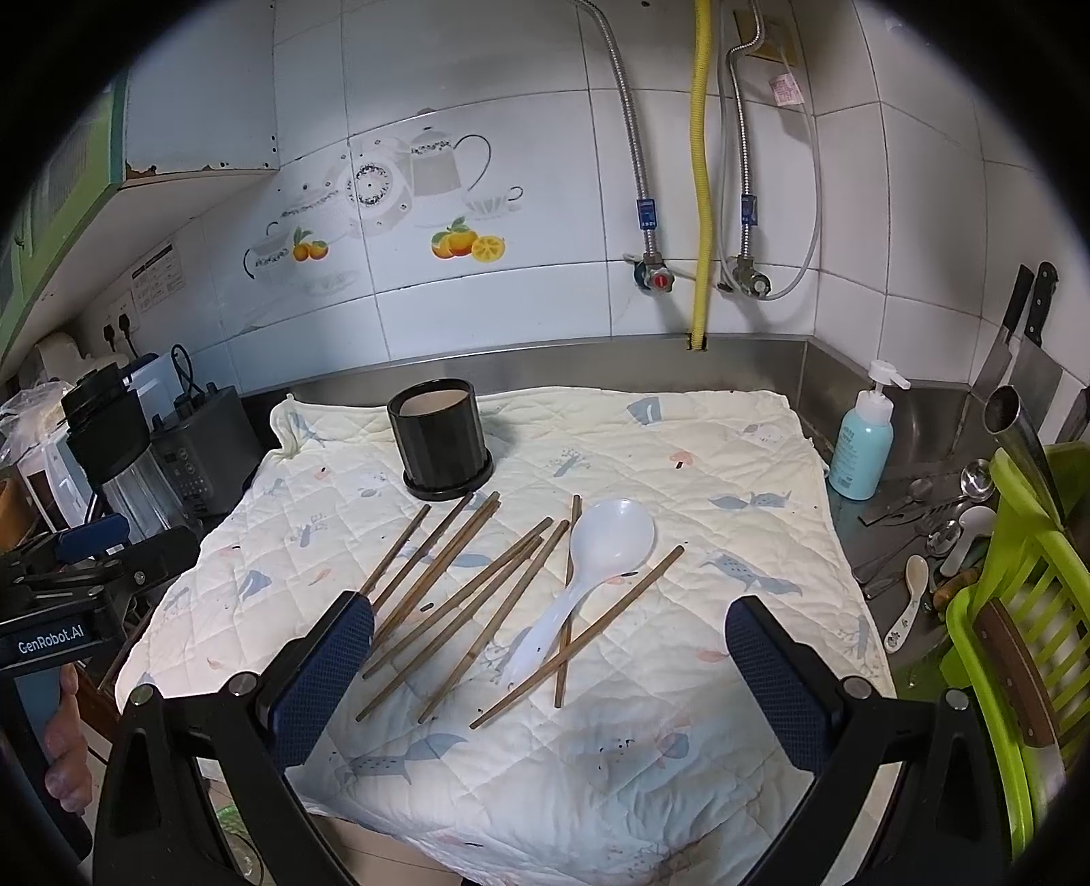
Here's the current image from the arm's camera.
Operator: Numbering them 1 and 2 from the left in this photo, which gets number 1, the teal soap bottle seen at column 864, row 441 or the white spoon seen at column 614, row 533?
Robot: the white spoon
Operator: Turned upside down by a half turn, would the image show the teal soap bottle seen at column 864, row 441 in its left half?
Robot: yes
